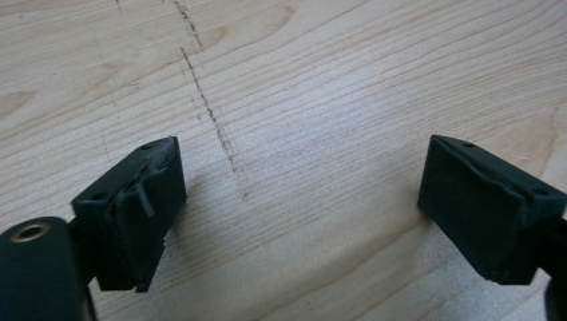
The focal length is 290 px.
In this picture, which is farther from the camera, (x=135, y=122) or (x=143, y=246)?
(x=135, y=122)

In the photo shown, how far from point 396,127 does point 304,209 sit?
0.167 feet

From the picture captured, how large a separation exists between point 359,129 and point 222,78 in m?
0.062

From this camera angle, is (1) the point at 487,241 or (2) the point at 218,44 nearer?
(1) the point at 487,241

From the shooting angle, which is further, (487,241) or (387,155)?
(387,155)

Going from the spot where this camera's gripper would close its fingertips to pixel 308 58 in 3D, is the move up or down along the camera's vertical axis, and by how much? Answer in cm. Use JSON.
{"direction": "up", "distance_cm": 4.8}

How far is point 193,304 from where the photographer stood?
0.090 m

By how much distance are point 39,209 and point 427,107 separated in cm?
15.3

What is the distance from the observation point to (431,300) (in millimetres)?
91

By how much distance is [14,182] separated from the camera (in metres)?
0.106

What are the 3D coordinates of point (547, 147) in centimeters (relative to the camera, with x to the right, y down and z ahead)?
(10.4, -0.5, 11.4)

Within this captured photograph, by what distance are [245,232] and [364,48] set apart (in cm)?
9.8

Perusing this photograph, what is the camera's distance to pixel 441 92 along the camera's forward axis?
124 millimetres

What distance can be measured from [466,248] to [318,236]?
0.043 metres

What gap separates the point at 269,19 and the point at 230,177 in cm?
8.3

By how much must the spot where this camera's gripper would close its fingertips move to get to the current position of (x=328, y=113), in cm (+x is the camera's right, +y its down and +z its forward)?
(0.8, -2.2, 0.8)

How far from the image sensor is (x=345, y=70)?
129mm

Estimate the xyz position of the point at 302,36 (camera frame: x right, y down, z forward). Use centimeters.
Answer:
(0.9, -5.9, 13.7)

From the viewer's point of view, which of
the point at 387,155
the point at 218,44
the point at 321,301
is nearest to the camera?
the point at 321,301

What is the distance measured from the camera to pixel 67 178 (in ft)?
0.349

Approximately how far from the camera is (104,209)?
0.199 feet

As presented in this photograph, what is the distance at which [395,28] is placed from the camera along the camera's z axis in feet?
0.458

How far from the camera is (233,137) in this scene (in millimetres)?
114

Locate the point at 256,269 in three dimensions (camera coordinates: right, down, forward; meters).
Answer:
(-0.009, 0.035, 0.094)

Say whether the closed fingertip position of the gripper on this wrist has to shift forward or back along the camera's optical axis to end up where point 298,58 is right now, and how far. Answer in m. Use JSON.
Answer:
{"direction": "forward", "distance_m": 0.020}

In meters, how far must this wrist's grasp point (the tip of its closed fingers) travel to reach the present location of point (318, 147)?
0.008

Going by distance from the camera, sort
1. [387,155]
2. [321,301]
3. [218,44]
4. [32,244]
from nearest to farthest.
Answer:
[32,244]
[321,301]
[387,155]
[218,44]
